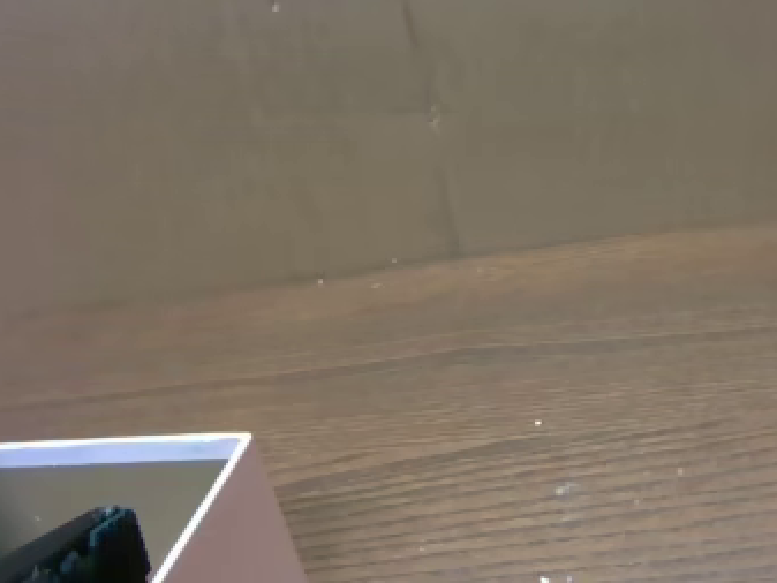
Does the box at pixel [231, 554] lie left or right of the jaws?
left

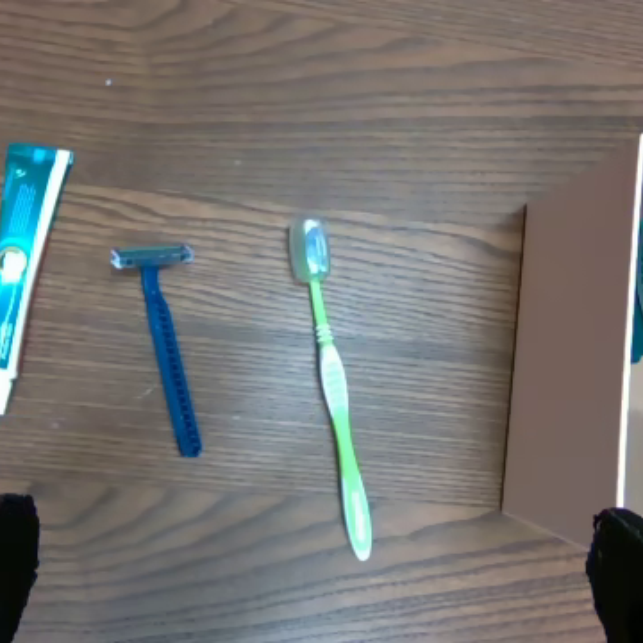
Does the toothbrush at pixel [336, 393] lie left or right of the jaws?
right

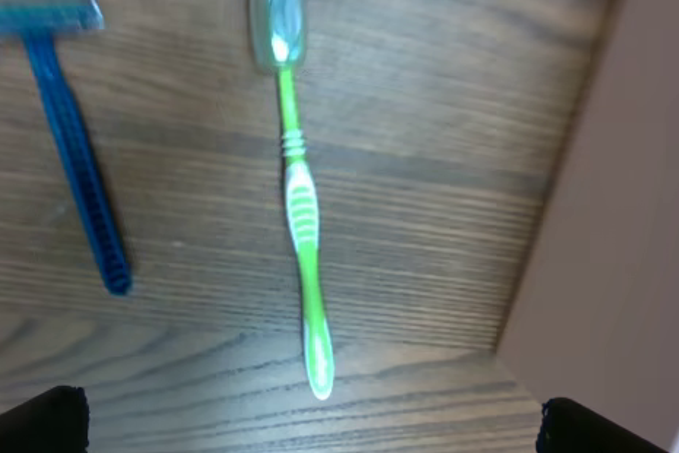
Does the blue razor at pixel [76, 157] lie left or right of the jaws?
left

